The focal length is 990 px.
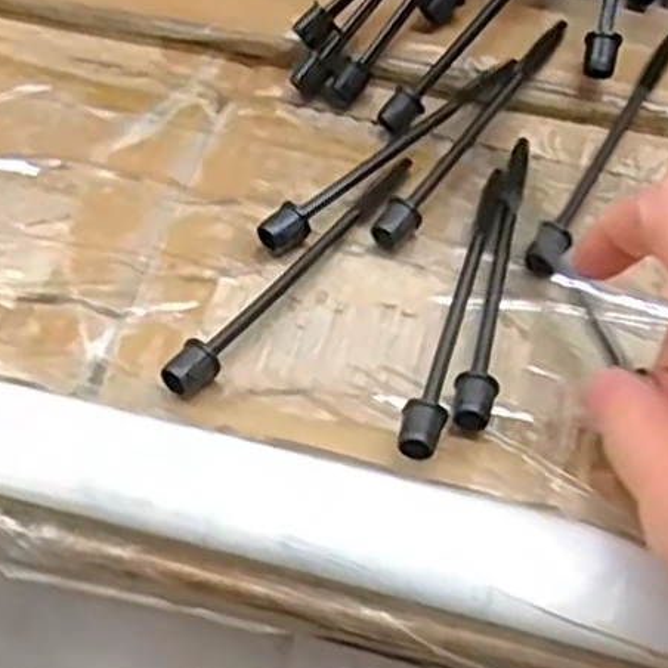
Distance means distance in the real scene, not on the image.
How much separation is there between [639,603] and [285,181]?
0.151 m

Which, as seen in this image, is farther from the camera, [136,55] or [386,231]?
[136,55]

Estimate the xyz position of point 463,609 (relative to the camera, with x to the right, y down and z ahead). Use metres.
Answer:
(0.028, 0.059, 0.211)

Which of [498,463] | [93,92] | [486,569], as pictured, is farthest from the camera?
[93,92]

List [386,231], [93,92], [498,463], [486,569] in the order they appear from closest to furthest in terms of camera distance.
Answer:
[486,569], [498,463], [386,231], [93,92]

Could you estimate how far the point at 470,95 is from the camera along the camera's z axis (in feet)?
0.982

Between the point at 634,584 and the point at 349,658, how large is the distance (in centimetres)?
9.9

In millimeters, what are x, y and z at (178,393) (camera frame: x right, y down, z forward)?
(-38, 15, 241)

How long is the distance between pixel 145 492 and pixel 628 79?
19.8 cm

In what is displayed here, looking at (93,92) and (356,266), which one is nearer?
(356,266)

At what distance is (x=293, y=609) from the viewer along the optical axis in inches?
8.57

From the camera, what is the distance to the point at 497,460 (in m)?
0.240

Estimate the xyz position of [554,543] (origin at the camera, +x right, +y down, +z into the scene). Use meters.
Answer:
(0.048, 0.046, 0.215)

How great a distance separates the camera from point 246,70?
0.316m

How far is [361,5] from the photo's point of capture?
0.305m

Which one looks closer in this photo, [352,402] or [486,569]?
[486,569]

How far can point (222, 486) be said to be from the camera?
0.218 m

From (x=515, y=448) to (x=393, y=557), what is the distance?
0.048m

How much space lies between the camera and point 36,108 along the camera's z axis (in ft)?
0.976

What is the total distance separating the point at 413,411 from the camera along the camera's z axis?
23.4 cm

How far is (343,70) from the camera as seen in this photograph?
1.002 ft

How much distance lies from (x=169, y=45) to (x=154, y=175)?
5.7 cm

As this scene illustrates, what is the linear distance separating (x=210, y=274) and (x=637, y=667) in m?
0.144
